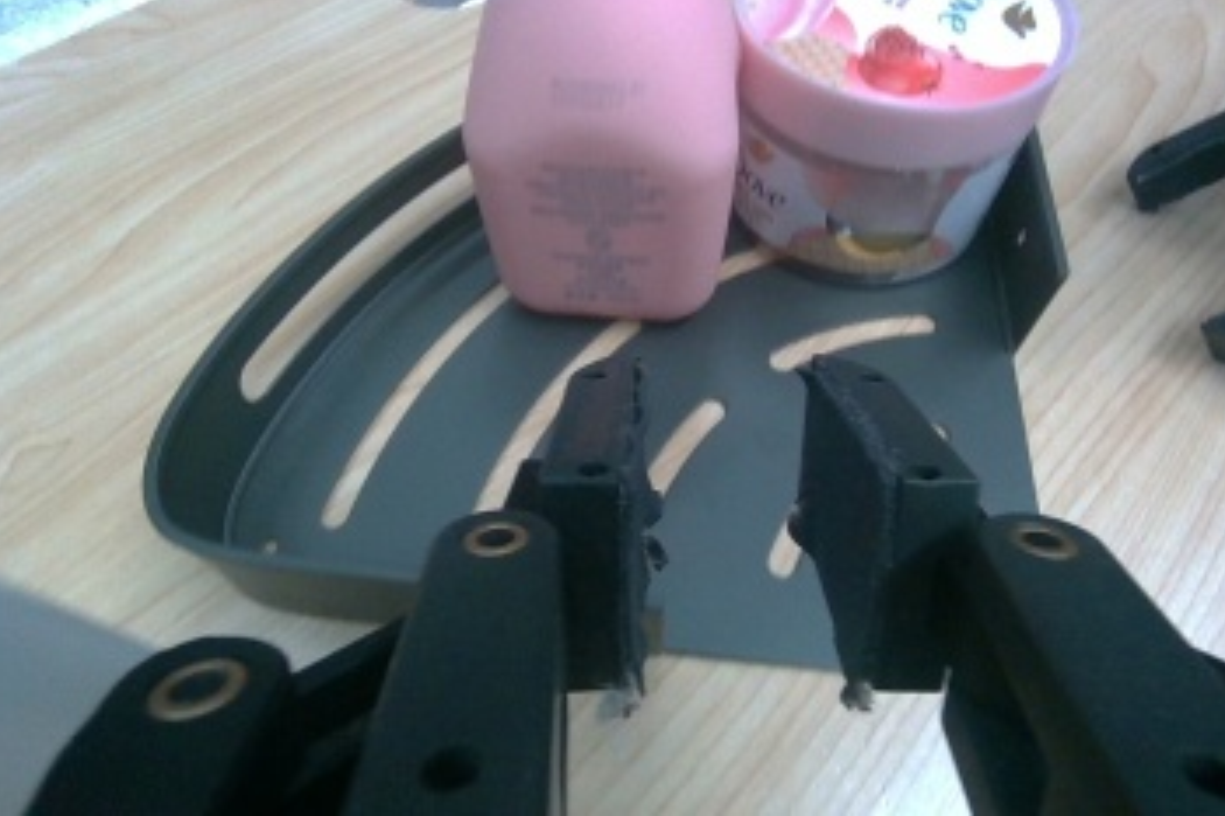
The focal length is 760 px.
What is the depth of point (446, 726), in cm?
5.2
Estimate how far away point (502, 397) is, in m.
0.23
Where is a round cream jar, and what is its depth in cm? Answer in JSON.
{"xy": [894, 120], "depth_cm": 19.4}
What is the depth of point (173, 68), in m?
0.31
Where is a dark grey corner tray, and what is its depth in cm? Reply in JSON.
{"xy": [278, 502], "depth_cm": 20.9}
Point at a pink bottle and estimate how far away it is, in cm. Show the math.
Pixel: (603, 141)
Endpoints: (467, 147), (736, 147)
Span in pixels = 736 - 467 = 269 px
True span ~ 6.6 cm
Distance = focal length * true span / span in pixels = 760 * 6.6 / 269 = 18.6 cm
